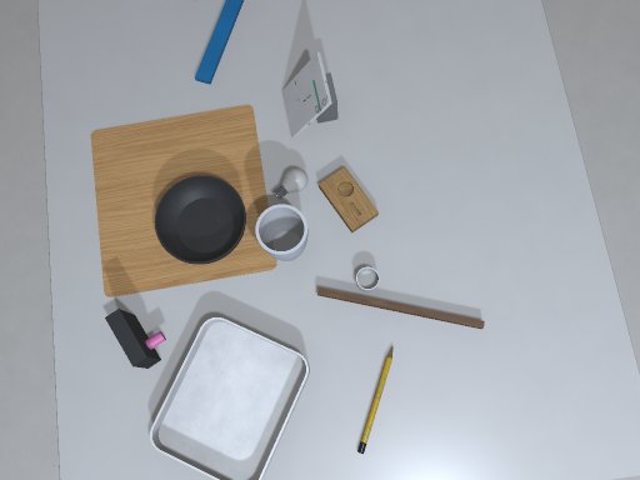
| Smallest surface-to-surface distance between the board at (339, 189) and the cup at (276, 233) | 5.8 cm |
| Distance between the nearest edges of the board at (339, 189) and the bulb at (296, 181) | 1.5 cm |
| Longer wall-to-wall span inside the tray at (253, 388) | 18.4 cm |
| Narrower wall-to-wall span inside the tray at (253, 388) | 15.3 cm |
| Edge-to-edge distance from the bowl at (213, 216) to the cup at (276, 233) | 2.7 cm |
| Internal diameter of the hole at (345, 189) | 2.3 cm |
